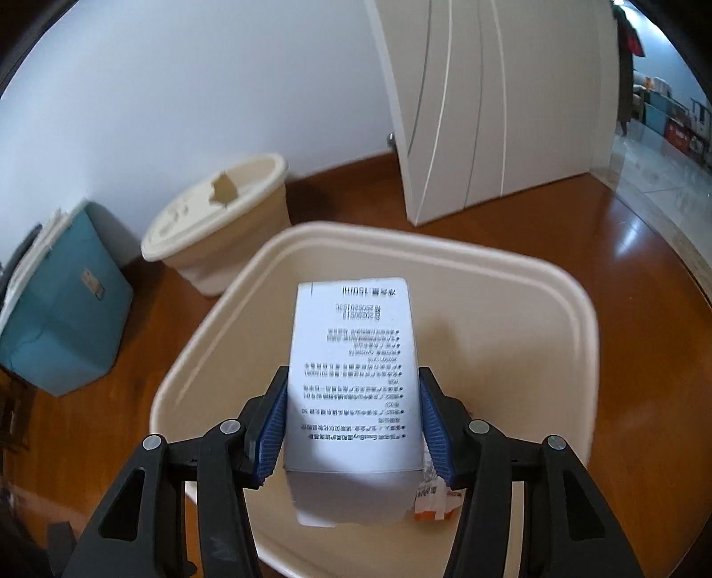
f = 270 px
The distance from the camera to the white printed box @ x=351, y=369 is 10.3 centimetres.
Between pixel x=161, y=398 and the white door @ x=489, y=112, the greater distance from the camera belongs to the white door @ x=489, y=112.
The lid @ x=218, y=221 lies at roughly 40.3 centimetres from the camera.
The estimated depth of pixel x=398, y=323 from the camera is 11.4 centimetres.
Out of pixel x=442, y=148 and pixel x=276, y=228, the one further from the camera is pixel x=276, y=228.
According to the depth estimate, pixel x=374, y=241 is 18.4 centimetres from the camera.
